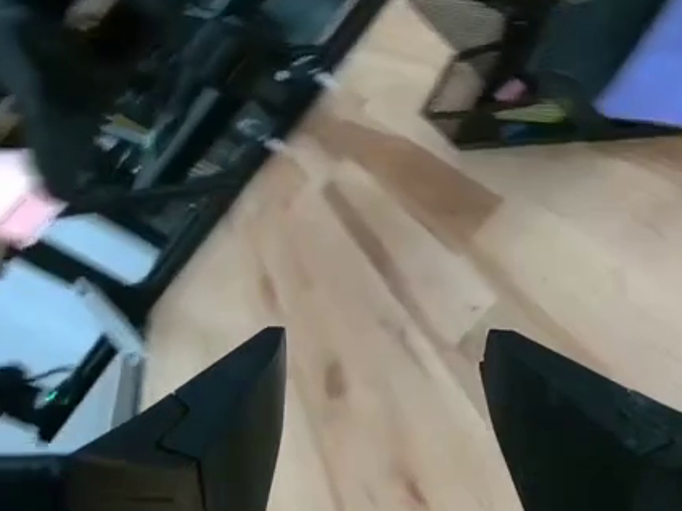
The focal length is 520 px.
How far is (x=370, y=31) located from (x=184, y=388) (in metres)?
0.66

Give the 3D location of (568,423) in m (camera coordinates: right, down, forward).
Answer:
(0.032, 0.024, 0.072)

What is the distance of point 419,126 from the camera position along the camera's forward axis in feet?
1.41

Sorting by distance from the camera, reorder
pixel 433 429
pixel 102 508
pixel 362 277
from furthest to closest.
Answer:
pixel 362 277 > pixel 433 429 > pixel 102 508

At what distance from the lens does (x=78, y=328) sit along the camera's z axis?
306.6 cm

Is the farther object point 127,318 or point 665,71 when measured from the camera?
point 127,318

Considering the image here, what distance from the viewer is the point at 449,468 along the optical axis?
230 mm

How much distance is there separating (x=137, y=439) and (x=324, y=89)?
0.66 meters

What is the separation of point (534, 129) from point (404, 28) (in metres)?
0.34

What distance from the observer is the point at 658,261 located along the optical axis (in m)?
0.21

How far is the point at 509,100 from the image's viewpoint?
336mm

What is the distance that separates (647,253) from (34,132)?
0.24 m

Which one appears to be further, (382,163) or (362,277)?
(382,163)

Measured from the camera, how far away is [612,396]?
0.07m

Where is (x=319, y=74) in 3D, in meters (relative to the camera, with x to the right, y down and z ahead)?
(-0.028, -0.234, 0.672)

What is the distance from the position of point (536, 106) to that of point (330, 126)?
33.1 centimetres

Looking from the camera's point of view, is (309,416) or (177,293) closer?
(309,416)

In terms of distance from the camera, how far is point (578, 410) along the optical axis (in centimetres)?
7.0

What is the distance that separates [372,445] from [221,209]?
0.52 meters

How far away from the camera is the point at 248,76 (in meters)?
0.69

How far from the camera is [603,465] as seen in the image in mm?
64

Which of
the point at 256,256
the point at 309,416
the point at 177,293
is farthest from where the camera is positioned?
the point at 177,293

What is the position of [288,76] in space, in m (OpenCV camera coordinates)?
(-0.070, -0.239, 0.695)
